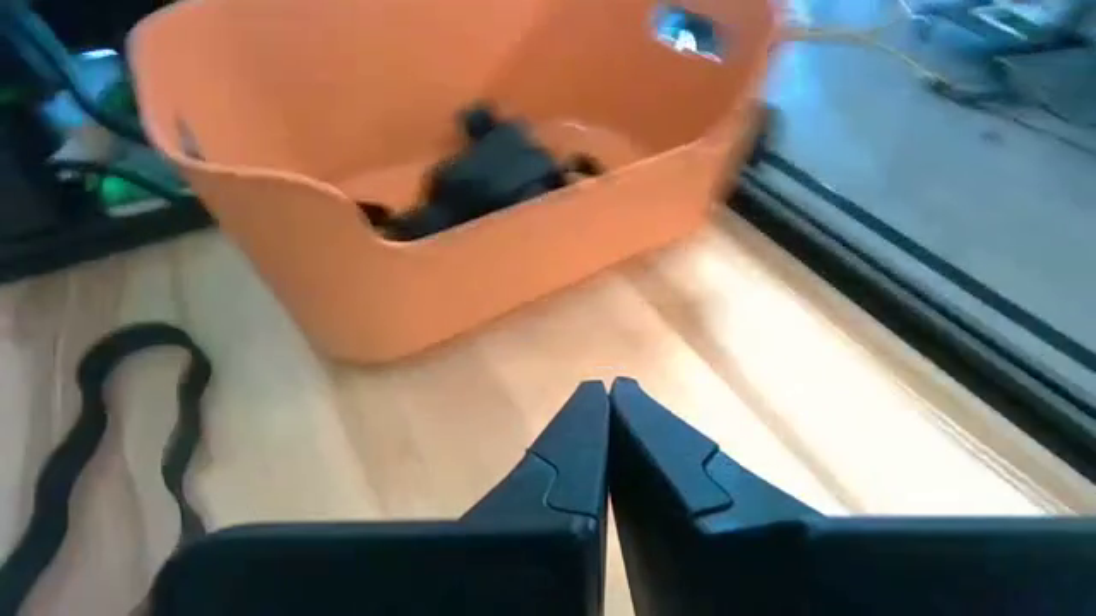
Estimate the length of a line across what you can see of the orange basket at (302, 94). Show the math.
True span ≈ 22.8 cm
Opposite edges: (190, 181), (723, 181)
Span in pixels = 723 − 190 = 533 px
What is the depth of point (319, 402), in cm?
24.8
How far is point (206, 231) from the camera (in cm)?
33.5
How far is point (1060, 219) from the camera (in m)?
1.750
